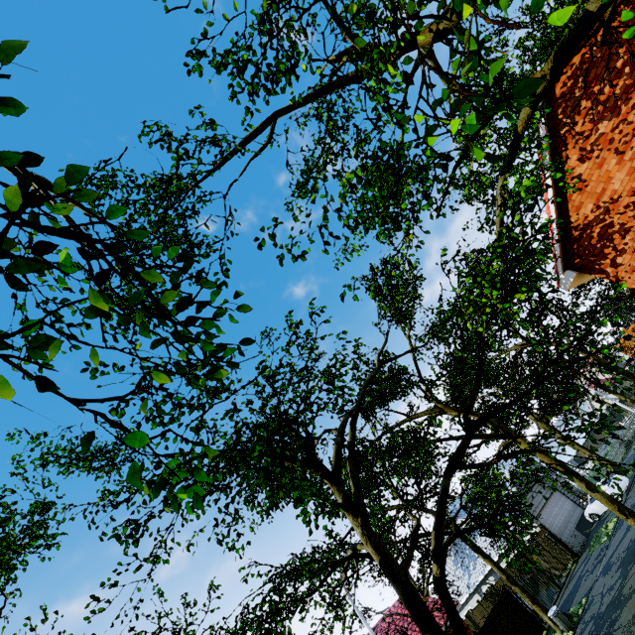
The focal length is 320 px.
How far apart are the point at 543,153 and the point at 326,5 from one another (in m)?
8.46

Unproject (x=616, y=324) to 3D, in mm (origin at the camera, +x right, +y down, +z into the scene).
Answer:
(5116, 127, 5430)

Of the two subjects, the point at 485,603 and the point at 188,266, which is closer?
the point at 188,266

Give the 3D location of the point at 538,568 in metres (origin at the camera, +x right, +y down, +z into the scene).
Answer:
(6.05, 6.86, 8.70)

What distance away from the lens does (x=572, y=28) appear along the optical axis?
4559 mm

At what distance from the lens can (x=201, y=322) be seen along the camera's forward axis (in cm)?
218

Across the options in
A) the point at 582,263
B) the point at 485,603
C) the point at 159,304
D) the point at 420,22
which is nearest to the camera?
the point at 159,304

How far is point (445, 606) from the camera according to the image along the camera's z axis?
6559 mm

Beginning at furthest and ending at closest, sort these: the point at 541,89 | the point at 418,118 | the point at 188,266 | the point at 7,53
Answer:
the point at 541,89 → the point at 418,118 → the point at 188,266 → the point at 7,53

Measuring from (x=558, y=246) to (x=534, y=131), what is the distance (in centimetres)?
455

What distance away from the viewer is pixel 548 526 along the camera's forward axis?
2670cm

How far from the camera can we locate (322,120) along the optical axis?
8641 millimetres

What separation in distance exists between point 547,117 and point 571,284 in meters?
5.43

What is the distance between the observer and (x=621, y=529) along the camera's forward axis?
63.7ft

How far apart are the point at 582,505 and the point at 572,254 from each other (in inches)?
1212

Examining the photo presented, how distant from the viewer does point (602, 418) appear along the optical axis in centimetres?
686

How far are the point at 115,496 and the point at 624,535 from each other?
2626 centimetres

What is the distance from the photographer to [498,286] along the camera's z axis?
678 cm

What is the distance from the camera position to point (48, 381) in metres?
1.33

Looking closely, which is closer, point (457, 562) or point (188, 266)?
point (188, 266)

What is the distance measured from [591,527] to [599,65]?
32097 mm

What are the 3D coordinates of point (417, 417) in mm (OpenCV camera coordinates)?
(6036, 6036, 19219)

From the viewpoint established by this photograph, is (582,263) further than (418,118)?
Yes
